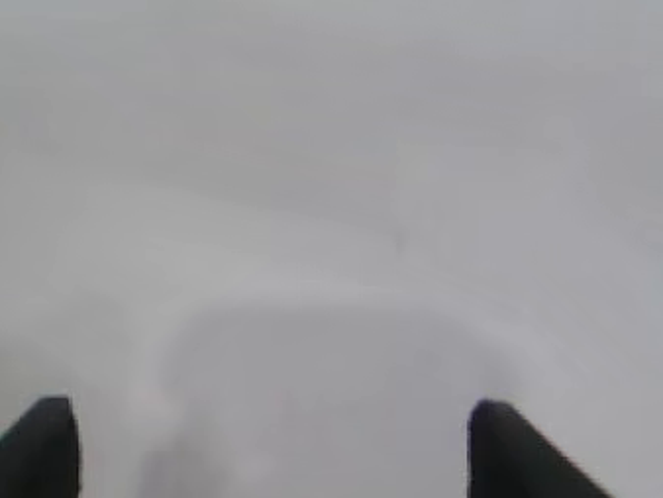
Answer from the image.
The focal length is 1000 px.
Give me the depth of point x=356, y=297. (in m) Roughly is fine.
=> 0.25 m
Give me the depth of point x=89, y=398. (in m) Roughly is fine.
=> 0.24 m
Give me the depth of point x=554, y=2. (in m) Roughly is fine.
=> 0.26 m
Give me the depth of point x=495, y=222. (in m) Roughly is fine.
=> 0.25 m
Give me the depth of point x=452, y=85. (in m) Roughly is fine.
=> 0.26 m
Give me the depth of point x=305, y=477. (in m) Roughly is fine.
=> 0.24 m
